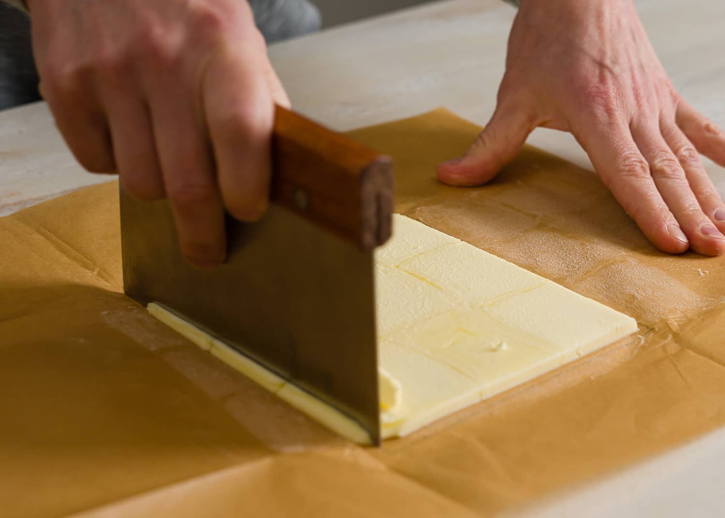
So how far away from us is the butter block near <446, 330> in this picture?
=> 568 mm
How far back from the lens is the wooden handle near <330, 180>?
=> 466 mm
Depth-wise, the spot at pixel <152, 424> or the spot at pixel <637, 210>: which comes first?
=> the spot at pixel <152, 424>
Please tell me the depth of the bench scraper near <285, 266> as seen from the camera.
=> 514 mm
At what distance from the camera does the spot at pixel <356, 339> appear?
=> 491 mm
